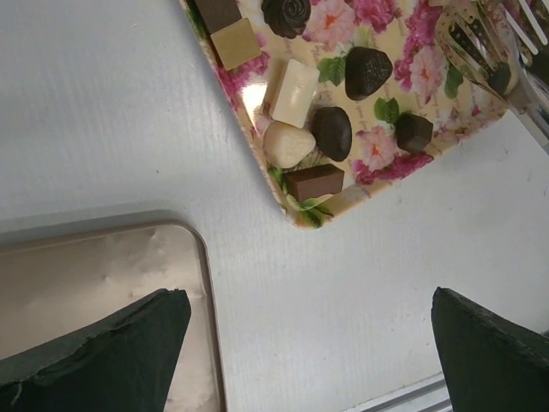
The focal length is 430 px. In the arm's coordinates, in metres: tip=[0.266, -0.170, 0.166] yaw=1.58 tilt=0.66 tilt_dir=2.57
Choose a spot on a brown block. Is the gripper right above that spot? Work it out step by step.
Brown block: at (316, 182)
Spot straight below the gripper: (218, 199)
Gap right in the picture ≈ 0.060 m
Gap up in the picture ≈ 0.010 m
Picture right, in the arm's axes = (cos(yaw), sin(yaw)) = (cos(1.58), sin(1.58)) = (-0.009, 1.000)
Picture up, in the arm's axes = (-sin(yaw), cos(yaw)) = (-1.000, -0.009)
Move = gap right × picture right + gap up × picture up = 0.060 × (-0.009, 1.000) + 0.010 × (-1.000, -0.009) = (-0.011, 0.060) m
Target = tip + move = (0.266, -0.170) + (-0.011, 0.060) = (0.255, -0.110) m
Distance to move = √((-0.011)² + 0.060²) = 0.061 m
Lined up (within 0.02 m)? 0.061 ≥ 0.02, so no
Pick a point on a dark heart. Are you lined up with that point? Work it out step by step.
Dark heart: at (367, 72)
Spot straight below the gripper: (218, 199)
Gap right in the picture ≈ 0.096 m
Gap up in the picture ≈ 0.078 m
Picture right, in the arm's axes = (cos(yaw), sin(yaw)) = (cos(1.58), sin(1.58)) = (-0.009, 1.000)
Picture up, in the arm's axes = (-sin(yaw), cos(yaw)) = (-1.000, -0.009)
Move = gap right × picture right + gap up × picture up = 0.096 × (-0.009, 1.000) + 0.078 × (-1.000, -0.009) = (-0.079, 0.095) m
Target = tip + move = (0.266, -0.170) + (-0.079, 0.095) = (0.187, -0.075) m
Distance to move = √((-0.079)² + 0.095²) = 0.124 m
Lined up (within 0.02 m)? 0.124 ≥ 0.02, so no
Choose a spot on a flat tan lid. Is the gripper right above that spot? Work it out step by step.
Flat tan lid: at (35, 298)
Spot straight below the gripper: (218, 199)
Gap right in the picture ≈ -0.113 m
Gap up in the picture ≈ -0.048 m
Picture right, in the arm's axes = (cos(yaw), sin(yaw)) = (cos(1.58), sin(1.58)) = (-0.009, 1.000)
Picture up, in the arm's axes = (-sin(yaw), cos(yaw)) = (-1.000, -0.009)
Move = gap right × picture right + gap up × picture up = -0.113 × (-0.009, 1.000) + (-0.048) × (-1.000, -0.009) = (0.049, -0.113) m
Target = tip + move = (0.266, -0.170) + (0.049, -0.113) = (0.315, -0.283) m
Distance to move = √(0.049² + (-0.113)²) = 0.123 m
Lined up (within 0.02 m)? 0.123 ≥ 0.02, so no
